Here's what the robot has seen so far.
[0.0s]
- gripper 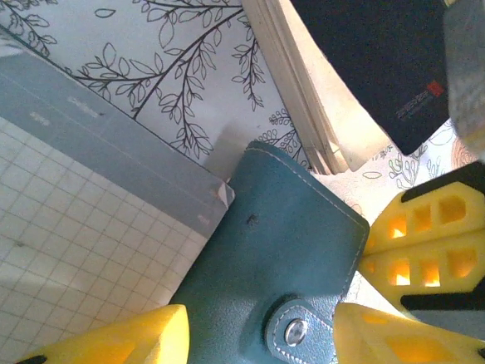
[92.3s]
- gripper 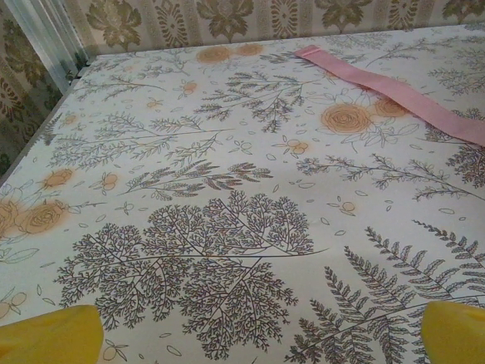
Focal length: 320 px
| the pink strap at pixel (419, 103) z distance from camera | 266 millimeters. |
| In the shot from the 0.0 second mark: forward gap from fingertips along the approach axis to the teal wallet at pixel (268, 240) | 21 millimeters. |
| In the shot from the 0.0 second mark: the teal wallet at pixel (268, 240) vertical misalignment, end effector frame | Up: 13 millimeters. |
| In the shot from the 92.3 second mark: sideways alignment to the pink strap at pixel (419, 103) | Right: 133 millimeters. |
